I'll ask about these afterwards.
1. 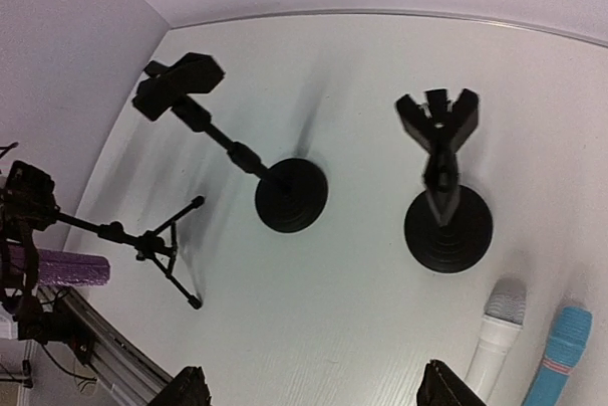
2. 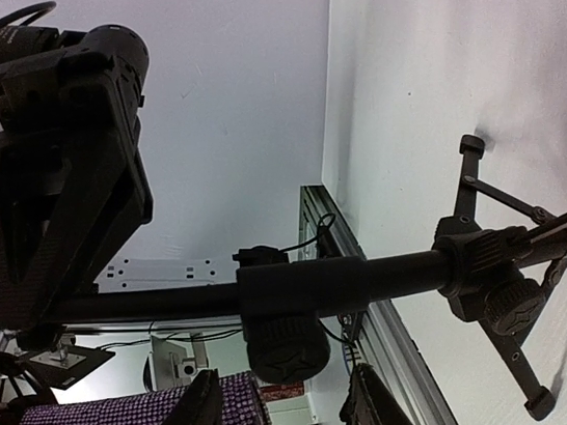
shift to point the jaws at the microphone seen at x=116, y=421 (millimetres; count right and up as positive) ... (-66, -38)
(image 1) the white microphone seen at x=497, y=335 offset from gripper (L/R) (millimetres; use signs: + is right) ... 192
